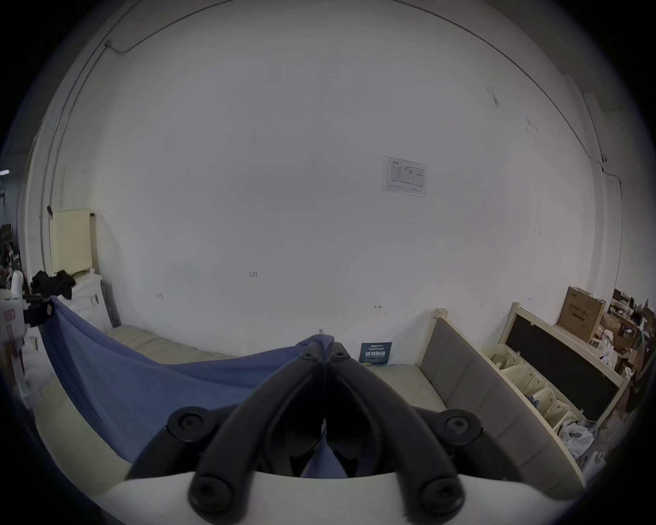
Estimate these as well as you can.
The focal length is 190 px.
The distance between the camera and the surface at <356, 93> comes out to 69.6 centimeters.
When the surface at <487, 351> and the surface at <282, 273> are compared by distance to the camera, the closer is the surface at <282, 273>.
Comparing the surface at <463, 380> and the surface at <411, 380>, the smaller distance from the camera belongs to the surface at <463, 380>.
